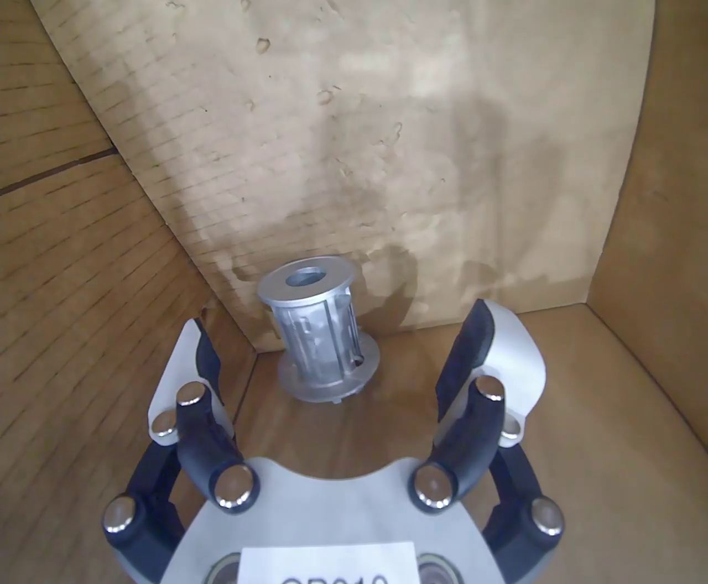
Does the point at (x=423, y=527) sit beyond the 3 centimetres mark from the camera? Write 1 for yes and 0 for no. 1
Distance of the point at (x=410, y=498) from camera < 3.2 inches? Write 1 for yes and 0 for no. 1
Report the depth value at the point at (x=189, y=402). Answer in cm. 7.9 centimetres
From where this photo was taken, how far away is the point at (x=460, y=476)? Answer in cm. 6.2 centimetres
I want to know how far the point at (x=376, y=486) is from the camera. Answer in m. 0.062 metres
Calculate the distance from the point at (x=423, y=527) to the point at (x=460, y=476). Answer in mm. 14 millimetres
